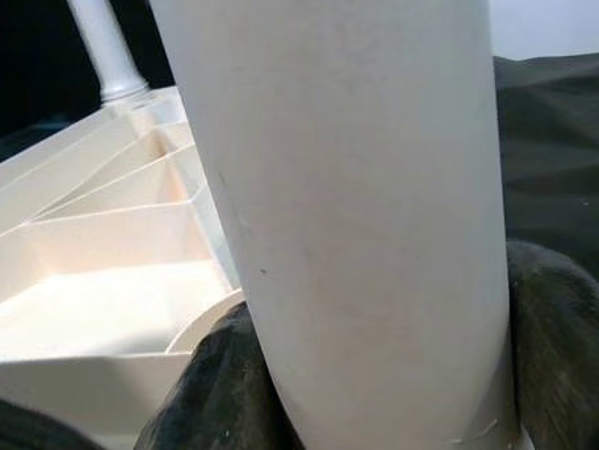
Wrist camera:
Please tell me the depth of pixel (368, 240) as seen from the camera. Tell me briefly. 57 mm or so.
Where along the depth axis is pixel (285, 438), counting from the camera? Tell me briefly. Around 73 mm.
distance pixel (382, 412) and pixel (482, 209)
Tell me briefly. Somewhere around 27 mm.
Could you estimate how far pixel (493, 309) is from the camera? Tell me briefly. Close to 64 mm.
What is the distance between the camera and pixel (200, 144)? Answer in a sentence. I'd estimate 63 mm.
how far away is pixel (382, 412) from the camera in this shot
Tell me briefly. Close to 65 mm.
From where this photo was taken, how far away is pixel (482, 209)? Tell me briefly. About 60 mm.
